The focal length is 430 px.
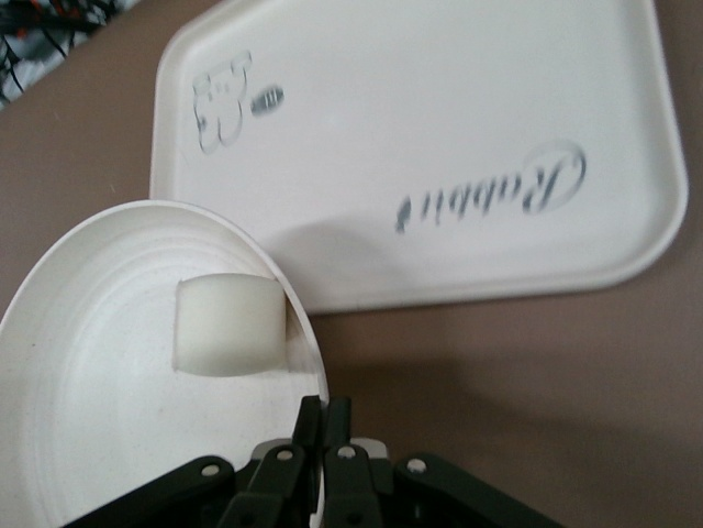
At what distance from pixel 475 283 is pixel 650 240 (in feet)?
0.220

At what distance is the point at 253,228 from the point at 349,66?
0.363 ft

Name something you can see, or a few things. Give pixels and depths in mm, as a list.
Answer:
- plate (98,419): 224 mm

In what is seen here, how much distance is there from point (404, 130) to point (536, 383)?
0.441 feet

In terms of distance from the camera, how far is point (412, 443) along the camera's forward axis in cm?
19.5

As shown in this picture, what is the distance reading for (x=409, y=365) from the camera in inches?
7.92

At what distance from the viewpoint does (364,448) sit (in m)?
0.123

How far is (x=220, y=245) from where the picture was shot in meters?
0.199

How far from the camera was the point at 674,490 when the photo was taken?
0.146 meters

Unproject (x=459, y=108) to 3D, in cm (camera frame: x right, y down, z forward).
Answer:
(5.1, -7.5, 20.3)

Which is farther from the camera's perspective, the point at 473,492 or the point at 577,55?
the point at 577,55

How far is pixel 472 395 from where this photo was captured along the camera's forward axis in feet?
0.605

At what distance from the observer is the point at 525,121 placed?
0.186m

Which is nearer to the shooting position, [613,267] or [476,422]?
[613,267]

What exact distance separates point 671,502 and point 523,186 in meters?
0.127

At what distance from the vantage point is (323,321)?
230 millimetres

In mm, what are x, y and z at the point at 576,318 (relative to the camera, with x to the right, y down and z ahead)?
(89, 21, 169)

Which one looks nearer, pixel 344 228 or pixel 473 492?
pixel 473 492
